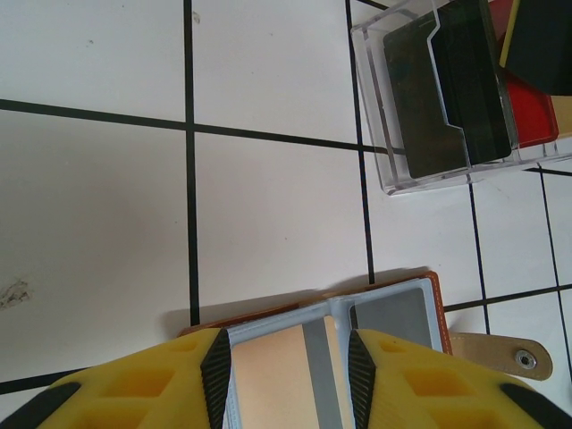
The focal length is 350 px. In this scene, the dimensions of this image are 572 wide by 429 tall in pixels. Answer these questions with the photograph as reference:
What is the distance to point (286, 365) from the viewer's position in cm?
15.7

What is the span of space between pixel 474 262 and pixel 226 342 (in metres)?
0.21

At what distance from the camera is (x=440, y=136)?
0.20 m

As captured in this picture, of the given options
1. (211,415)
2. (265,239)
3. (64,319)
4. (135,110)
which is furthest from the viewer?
(265,239)

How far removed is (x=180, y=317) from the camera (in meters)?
0.15

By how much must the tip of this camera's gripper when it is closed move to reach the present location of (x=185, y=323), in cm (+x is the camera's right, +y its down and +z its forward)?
(-4.3, 1.1, 5.5)

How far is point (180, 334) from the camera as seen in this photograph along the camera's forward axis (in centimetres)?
14.6

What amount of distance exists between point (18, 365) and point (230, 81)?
0.14 m

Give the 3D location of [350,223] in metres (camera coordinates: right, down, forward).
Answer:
(0.037, 0.004, 0.197)

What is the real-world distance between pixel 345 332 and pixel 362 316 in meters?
0.01

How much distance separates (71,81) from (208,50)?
6.3 centimetres

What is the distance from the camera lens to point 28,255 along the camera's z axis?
12.7 centimetres

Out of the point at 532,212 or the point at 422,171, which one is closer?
the point at 422,171

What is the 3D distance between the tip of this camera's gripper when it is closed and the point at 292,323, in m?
0.07

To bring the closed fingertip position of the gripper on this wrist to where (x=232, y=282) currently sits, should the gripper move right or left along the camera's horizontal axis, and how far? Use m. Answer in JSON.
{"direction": "left", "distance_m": 0.025}

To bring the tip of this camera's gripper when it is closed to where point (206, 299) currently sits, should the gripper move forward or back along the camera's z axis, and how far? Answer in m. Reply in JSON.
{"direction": "forward", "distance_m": 0.061}

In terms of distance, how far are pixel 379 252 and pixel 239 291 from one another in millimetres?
88

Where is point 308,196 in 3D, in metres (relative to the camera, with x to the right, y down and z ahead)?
(0.013, -0.011, 0.186)

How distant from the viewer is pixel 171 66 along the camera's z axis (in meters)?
0.16

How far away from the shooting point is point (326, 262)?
18.6 cm

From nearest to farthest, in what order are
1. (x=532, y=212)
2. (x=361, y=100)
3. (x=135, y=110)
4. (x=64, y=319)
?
(x=64, y=319), (x=135, y=110), (x=361, y=100), (x=532, y=212)

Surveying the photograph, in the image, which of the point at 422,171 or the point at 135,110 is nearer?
the point at 135,110

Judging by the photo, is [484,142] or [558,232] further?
[558,232]

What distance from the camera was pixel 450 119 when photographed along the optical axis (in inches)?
7.68

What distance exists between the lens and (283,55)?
191 mm

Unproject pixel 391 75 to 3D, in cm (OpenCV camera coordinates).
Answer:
(6.6, -8.8, 21.8)
